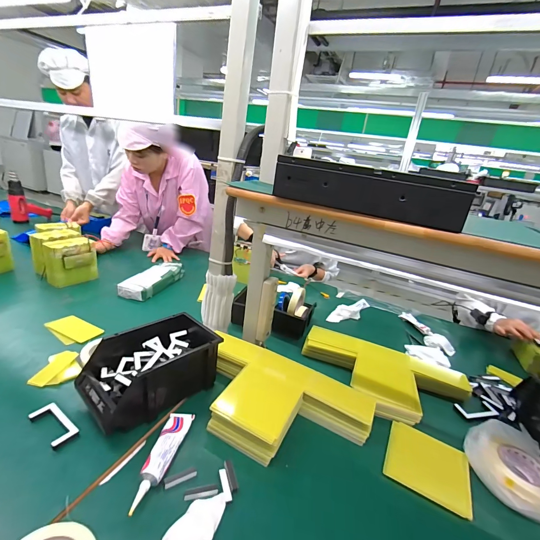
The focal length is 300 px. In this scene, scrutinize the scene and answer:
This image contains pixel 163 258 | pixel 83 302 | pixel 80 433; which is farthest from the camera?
pixel 163 258

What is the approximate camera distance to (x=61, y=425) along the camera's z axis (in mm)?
554

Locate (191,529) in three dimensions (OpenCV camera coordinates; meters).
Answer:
(-0.108, 0.355, 0.415)

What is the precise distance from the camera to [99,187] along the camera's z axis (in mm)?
1574

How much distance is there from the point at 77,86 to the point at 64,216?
0.608 metres

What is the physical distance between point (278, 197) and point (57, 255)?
2.803ft

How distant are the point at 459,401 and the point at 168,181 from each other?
4.374 ft

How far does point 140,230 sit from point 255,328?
127.3 cm

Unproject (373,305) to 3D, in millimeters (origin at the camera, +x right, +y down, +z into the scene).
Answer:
(408, 141, 1194)

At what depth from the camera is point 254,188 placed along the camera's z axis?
0.634 meters

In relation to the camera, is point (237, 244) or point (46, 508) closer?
point (46, 508)

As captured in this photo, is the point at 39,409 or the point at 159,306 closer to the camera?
the point at 39,409

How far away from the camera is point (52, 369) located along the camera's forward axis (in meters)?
0.667

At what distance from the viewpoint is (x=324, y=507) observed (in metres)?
0.488

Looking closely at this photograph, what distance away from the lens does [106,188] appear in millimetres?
1558

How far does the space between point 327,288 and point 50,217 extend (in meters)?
1.629

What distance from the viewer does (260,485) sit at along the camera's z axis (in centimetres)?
50.3

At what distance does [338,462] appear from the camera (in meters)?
0.560

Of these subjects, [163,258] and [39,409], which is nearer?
[39,409]

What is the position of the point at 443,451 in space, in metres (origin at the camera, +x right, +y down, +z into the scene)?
(0.345, 0.361, 0.603)

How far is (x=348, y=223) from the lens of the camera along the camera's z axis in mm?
523

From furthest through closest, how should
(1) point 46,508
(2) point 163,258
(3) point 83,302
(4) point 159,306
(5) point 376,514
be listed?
(2) point 163,258, (4) point 159,306, (3) point 83,302, (5) point 376,514, (1) point 46,508

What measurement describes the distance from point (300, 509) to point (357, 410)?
8.37 inches
